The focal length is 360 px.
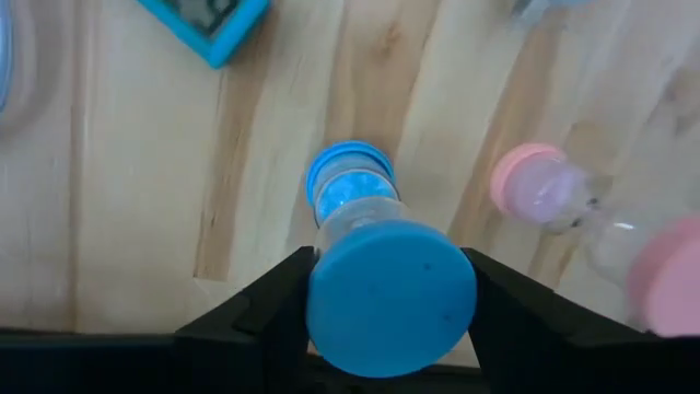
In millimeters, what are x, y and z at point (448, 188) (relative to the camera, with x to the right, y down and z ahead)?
(56, -6, 206)

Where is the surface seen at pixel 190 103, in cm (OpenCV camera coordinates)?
(-7.4, -4.4, 16.2)

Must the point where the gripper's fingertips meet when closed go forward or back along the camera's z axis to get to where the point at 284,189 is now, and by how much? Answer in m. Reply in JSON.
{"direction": "forward", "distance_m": 0.075}

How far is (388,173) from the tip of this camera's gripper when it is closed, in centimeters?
7.6

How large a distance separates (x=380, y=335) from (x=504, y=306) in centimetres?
3.1

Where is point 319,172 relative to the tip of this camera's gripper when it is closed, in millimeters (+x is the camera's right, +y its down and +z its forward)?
(-26, -32, 57)

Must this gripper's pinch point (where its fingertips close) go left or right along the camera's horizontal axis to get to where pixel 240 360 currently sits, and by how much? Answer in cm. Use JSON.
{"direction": "left", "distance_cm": 2.6}

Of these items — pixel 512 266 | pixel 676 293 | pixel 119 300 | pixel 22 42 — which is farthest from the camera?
pixel 512 266

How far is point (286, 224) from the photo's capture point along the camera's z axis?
0.191 meters

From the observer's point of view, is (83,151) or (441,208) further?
(441,208)

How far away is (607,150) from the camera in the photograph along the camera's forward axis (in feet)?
0.725

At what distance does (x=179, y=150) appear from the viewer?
16.7 cm

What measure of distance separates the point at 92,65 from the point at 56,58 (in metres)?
0.013

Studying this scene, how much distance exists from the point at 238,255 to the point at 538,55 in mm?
195

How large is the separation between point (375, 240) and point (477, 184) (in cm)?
14.7

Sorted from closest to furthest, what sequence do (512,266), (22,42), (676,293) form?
(676,293)
(22,42)
(512,266)

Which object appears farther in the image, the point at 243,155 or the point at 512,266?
the point at 512,266

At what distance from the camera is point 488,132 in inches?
7.84

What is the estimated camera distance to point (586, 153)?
21.9 centimetres

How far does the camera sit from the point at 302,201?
18.9 cm

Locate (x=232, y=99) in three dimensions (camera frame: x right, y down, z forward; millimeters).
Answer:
(-56, -47, 165)

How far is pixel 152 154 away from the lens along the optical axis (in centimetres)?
16.5

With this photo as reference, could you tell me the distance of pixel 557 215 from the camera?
7.14 inches

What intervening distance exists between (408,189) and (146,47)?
0.469ft

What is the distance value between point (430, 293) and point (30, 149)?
0.180m

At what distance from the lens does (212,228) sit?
18.3 centimetres
